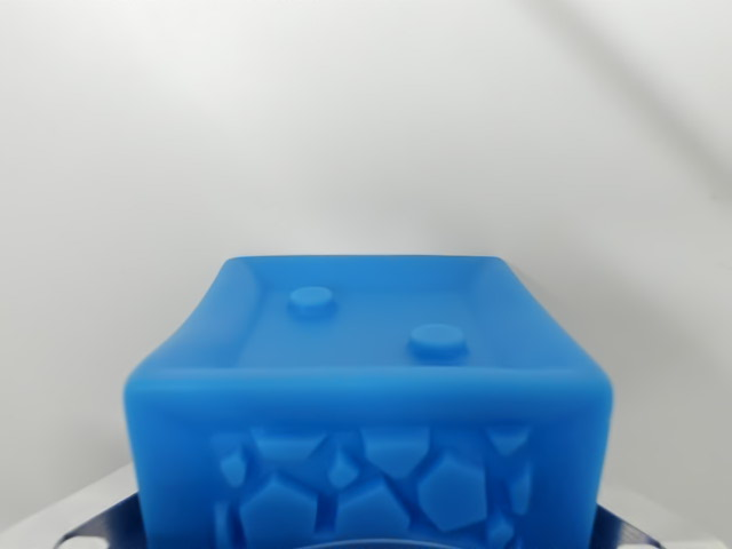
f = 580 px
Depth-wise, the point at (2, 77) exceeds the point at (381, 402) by 0.033 metres.
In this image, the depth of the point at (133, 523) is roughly 0.083 metres.
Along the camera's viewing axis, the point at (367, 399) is 0.067 metres out.
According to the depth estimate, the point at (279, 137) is 0.104 metres from the camera.
